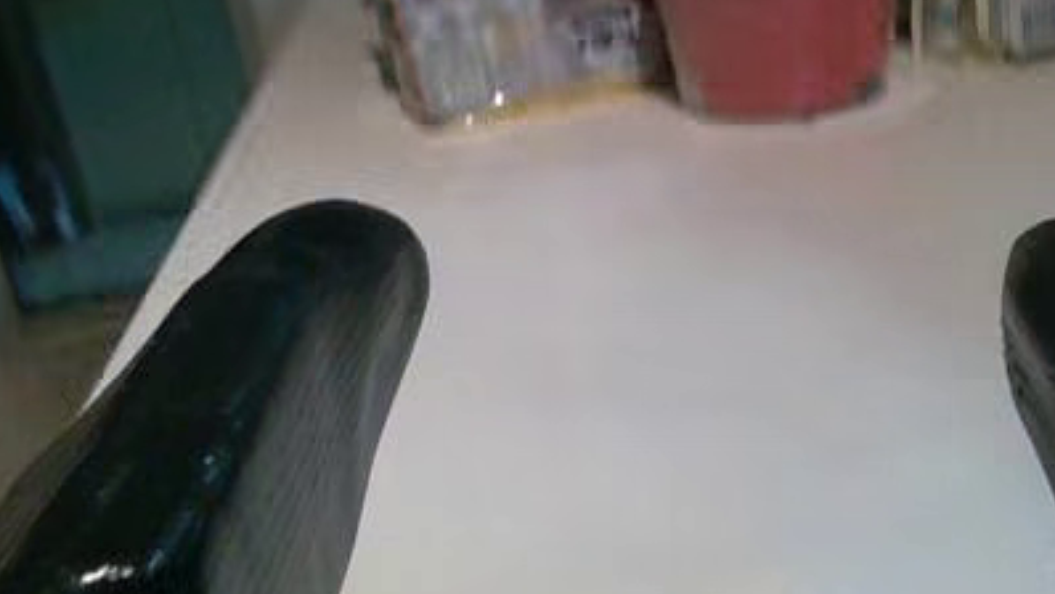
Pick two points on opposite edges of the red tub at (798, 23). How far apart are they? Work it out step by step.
True size ≈ 10.5 cm
Edges: (668, 40), (891, 11)
Size in pixels = √((891 - 668)² + (40 - 11)²) = 225 px
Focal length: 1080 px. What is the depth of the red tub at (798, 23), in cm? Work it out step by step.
Distance from the camera = focal length · true size / size in pixels = 1080 · 10.5 / 225 = 50.4 cm
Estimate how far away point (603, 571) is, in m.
0.227
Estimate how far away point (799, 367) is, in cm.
29.5
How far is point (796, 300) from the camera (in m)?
0.333
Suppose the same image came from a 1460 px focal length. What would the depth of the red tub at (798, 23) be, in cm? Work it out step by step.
Distance from the camera = focal length · true size / size in pixels = 1460 · 10.5 / 225 = 68.1 cm
